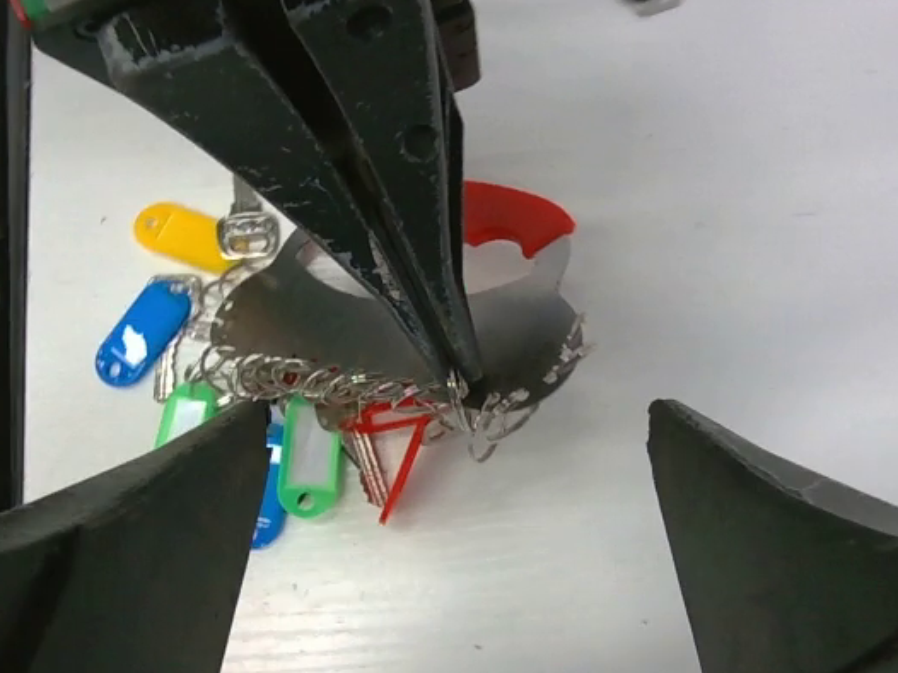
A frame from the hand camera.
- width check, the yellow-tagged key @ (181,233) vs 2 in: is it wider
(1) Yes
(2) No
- 2
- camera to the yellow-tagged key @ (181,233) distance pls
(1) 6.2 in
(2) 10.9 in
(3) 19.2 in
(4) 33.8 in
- 2
